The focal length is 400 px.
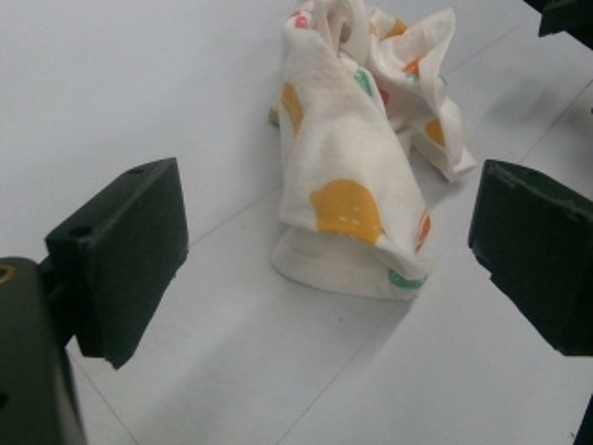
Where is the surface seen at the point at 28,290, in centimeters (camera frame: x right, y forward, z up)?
(-4.4, 6.6, -1.1)

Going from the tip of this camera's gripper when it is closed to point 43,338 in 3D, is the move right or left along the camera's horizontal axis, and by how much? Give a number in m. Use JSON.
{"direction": "left", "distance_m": 0.042}

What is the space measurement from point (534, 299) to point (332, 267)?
129 mm

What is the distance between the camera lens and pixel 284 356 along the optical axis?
0.183 m

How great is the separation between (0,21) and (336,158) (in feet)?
0.720

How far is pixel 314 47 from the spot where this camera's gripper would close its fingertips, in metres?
0.098

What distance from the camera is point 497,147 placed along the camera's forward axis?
305 mm

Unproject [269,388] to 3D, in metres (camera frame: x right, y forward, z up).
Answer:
(-0.012, 0.174, -0.072)

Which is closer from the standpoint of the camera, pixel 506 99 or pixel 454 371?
pixel 454 371

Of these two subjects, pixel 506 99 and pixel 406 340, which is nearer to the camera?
pixel 406 340

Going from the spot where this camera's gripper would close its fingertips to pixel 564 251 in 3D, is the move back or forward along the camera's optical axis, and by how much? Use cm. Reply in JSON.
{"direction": "back", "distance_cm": 3.1}

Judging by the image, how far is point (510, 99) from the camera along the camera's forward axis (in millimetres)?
346

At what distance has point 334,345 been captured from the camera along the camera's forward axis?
0.192 m

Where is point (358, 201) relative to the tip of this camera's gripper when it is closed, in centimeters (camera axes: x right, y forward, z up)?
(1.8, 4.7, 0.4)

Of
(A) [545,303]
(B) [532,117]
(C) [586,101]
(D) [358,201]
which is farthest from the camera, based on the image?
(C) [586,101]

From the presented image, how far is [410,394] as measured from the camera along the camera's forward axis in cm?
19.0

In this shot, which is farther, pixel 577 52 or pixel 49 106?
pixel 577 52

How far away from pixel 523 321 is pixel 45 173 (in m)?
0.268

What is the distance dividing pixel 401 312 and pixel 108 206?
0.168 m

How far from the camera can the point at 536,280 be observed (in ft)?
0.276

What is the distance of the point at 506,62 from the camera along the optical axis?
0.376 meters

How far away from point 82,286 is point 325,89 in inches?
5.06

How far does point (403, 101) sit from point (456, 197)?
0.076m

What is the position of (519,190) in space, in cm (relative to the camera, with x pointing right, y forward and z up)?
(4.9, 8.7, 0.7)

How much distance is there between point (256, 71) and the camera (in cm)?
27.1

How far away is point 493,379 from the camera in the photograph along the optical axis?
0.206 meters

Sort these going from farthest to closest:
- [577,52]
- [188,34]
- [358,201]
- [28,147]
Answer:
[577,52], [188,34], [28,147], [358,201]
